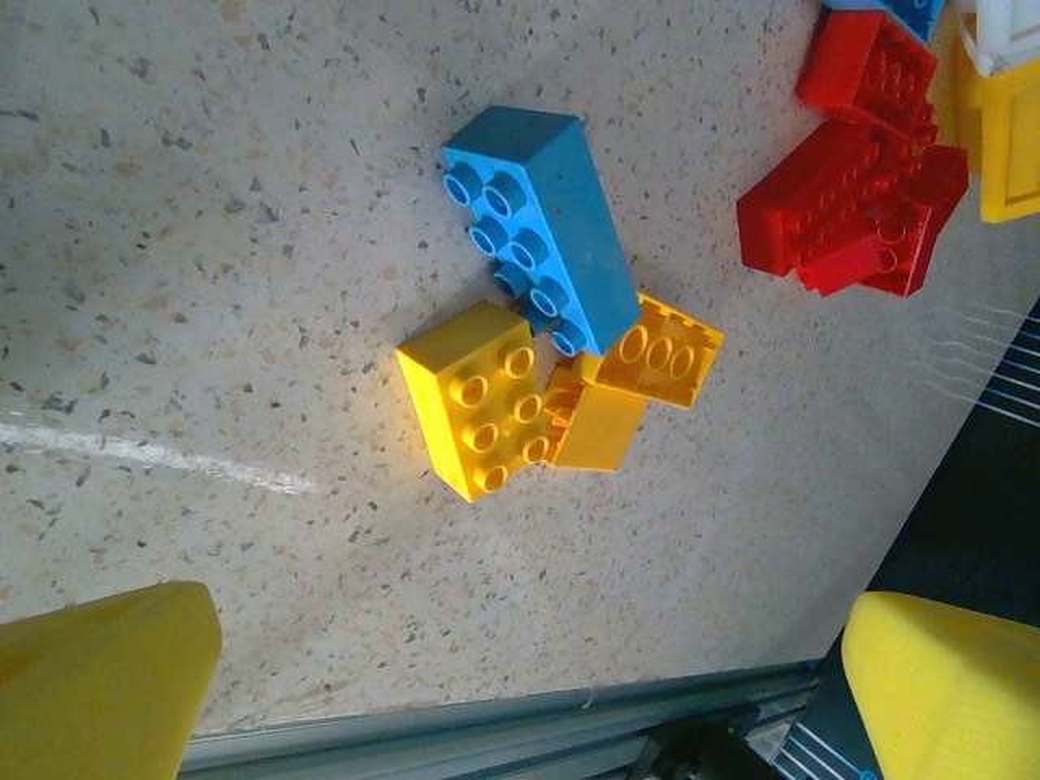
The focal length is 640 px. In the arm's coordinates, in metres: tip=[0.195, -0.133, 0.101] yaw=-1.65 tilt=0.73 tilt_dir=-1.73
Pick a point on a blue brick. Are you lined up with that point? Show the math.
Blue brick: pixel (522, 169)
Where the gripper would land, going straight down: (278, 388)
Gap right in the picture ~ 0.051 m
Gap up in the picture ~ 0.049 m
Picture right, in the arm's axes = (cos(yaw), sin(yaw)) = (cos(-1.65), sin(-1.65)) = (-0.079, -0.997)
Picture up, in the arm's axes = (-sin(yaw), cos(yaw)) = (0.997, -0.079)
Move = gap right * picture right + gap up * picture up = 0.051 * (-0.079, -0.997) + 0.049 * (0.997, -0.079) = (0.045, -0.055) m
Goal = tip + move = (0.195, -0.133) + (0.045, -0.055) = (0.240, -0.188) m
Length of the move = sqrt(0.045**2 + (-0.055)**2) = 0.071 m
Lined up (within 0.02 m)? 0.071 >= 0.02, so no
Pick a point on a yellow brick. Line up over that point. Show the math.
Yellow brick: pixel (593, 421)
Where the gripper would land, going straight down: (278, 388)
Gap right in the picture ~ 0.095 m
Gap up in the picture ~ -0.042 m
Picture right, in the arm's axes = (cos(yaw), sin(yaw)) = (cos(-1.65), sin(-1.65)) = (-0.079, -0.997)
Picture up, in the arm's axes = (-sin(yaw), cos(yaw)) = (0.997, -0.079)
Move = gap right * picture right + gap up * picture up = 0.095 * (-0.079, -0.997) + (-0.042) * (0.997, -0.079) = (-0.049, -0.091) m
Goal = tip + move = (0.195, -0.133) + (-0.049, -0.091) = (0.146, -0.224) m
Length of the move = sqrt((-0.049)**2 + (-0.091)**2) = 0.103 m
Lined up to begin with (within 0.02 m)? 0.103 >= 0.02, so no
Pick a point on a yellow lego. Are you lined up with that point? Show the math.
Yellow lego: pixel (467, 369)
Where the gripper would land, going straight down: (278, 388)
Gap right in the picture ~ 0.042 m
Gap up in the picture ~ -0.002 m
Picture right, in the arm's axes = (cos(yaw), sin(yaw)) = (cos(-1.65), sin(-1.65)) = (-0.079, -0.997)
Picture up, in the arm's axes = (-sin(yaw), cos(yaw)) = (0.997, -0.079)
Move = gap right * picture right + gap up * picture up = 0.042 * (-0.079, -0.997) + (-0.002) * (0.997, -0.079) = (-0.005, -0.042) m
Goal = tip + move = (0.195, -0.133) + (-0.005, -0.042) = (0.190, -0.175) m
Length of the move = sqrt((-0.005)**2 + (-0.042)**2) = 0.042 m
Lined up (within 0.02 m)? 0.042 >= 0.02, so no
